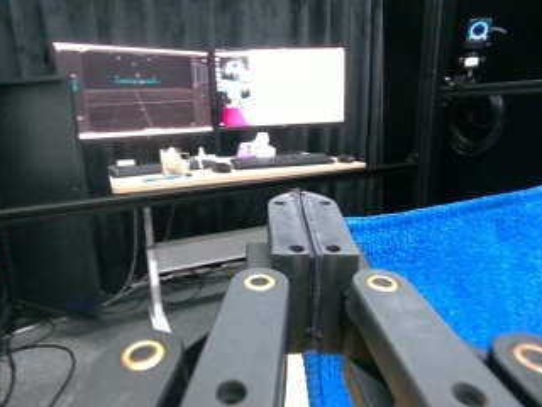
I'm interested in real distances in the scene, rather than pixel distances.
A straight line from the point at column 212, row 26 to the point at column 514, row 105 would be 144 centimetres long.
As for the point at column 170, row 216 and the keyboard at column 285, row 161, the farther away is the point at column 170, row 216.
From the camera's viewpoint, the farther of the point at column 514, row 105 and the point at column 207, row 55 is the point at column 207, row 55.
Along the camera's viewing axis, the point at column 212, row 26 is 192 centimetres out.
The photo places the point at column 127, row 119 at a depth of 146 centimetres.
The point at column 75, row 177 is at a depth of 136 centimetres.
